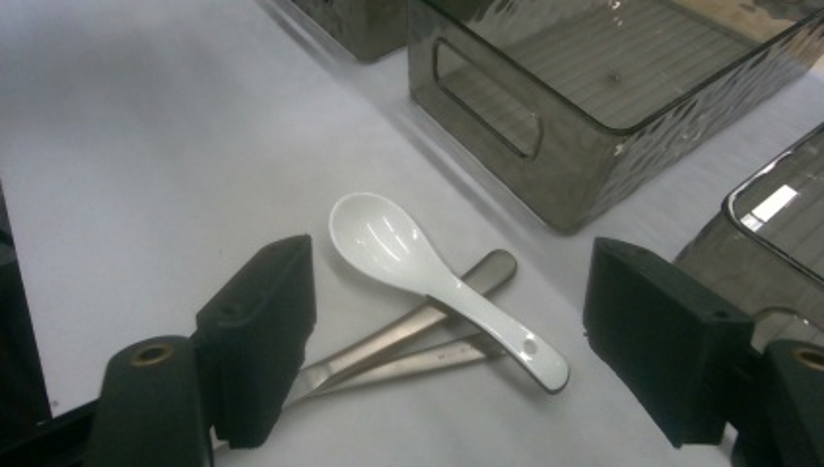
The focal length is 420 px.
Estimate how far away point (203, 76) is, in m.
0.310
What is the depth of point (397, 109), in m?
0.288
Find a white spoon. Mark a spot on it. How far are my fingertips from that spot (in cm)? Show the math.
Where the fingertips would meet: pixel (444, 258), depth ≈ 11.2 cm
White spoon: pixel (379, 238), depth ≈ 21.6 cm
Ahead = object depth − fingertip depth = 21.6 − 11.2 = 10.4 cm
Right of the fingertips ≈ -2.5 cm
Down from the fingertips ≈ -0.4 cm
Distance = √(ahead² + right² + down²) = √(10.4² + (-2.5)² + (-0.4)²) = 10.7 cm
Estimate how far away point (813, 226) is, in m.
0.229
